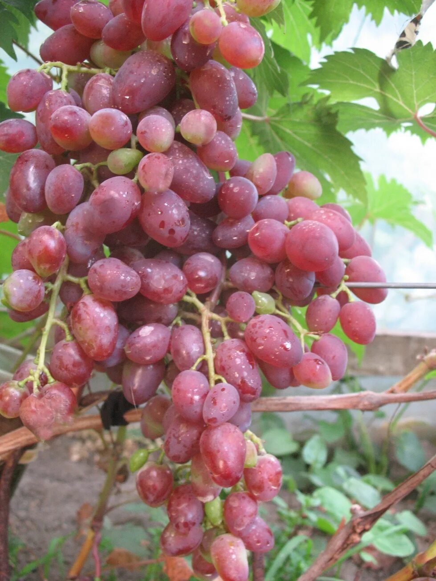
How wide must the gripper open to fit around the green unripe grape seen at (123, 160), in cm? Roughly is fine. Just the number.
1
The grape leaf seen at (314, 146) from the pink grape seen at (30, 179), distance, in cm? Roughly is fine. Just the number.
21
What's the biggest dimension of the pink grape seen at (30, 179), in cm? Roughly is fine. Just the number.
3
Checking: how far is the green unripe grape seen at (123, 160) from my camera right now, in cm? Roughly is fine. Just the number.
30
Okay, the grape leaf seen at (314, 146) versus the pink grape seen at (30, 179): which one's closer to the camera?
pink grape
